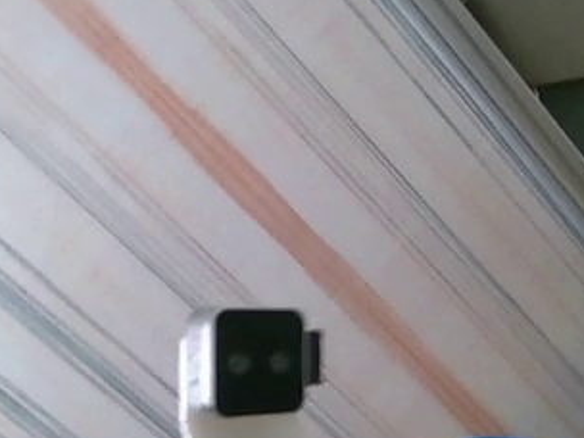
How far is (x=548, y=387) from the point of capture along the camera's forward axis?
834mm

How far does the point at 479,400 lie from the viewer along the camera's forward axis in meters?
0.813

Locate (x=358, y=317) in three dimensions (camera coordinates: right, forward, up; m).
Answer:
(0.068, 0.770, -0.102)

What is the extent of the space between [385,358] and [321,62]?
0.303 m

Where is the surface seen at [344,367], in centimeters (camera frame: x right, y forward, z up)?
(5.5, 77.0, -15.4)

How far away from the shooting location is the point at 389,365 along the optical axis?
783 millimetres

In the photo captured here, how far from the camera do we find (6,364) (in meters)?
0.681

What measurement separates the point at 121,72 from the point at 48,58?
0.206 feet

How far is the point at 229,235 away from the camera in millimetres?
730

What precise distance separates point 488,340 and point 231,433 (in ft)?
1.904

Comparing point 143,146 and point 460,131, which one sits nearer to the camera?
point 143,146

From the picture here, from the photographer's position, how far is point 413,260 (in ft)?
2.565

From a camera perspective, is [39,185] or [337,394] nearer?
[39,185]

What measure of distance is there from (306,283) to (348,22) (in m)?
0.253

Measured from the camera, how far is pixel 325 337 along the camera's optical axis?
761 millimetres

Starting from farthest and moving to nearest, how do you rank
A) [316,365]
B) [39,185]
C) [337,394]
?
[337,394] > [39,185] > [316,365]

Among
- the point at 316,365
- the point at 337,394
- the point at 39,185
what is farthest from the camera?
the point at 337,394

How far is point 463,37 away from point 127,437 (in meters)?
0.504

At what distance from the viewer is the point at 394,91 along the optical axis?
76.1 cm

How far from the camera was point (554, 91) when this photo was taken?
153.64 inches

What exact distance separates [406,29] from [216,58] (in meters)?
0.189

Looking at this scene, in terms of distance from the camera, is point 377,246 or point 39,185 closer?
point 39,185

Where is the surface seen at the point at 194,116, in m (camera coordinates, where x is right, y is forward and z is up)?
(-0.090, 0.713, 0.093)
